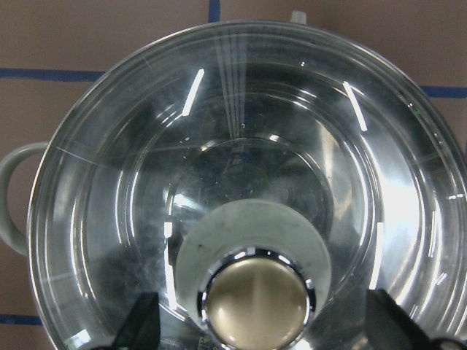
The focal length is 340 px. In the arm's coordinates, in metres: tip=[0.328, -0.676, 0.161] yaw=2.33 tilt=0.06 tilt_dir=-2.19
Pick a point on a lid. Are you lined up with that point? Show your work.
Lid: pixel (271, 141)
Where the gripper would land: (259, 297)
Offset right in the picture ~ 0.017 m
Offset up in the picture ~ 0.078 m
Picture right, in the arm's axes = (cos(yaw), sin(yaw)) = (cos(2.33), sin(2.33)) = (-0.688, 0.725)
Picture up, in the arm's axes = (-sin(yaw), cos(yaw)) = (-0.725, -0.688)
Move = offset right * picture right + offset up * picture up = 0.017 * (-0.688, 0.725) + 0.078 * (-0.725, -0.688) = (-0.068, -0.041) m
Target = tip + move = (0.328, -0.676) + (-0.068, -0.041) = (0.260, -0.717) m
Length of the move = sqrt((-0.068)**2 + (-0.041)**2) = 0.079 m
Lined up (within 0.02 m)? 0.079 >= 0.02, so no
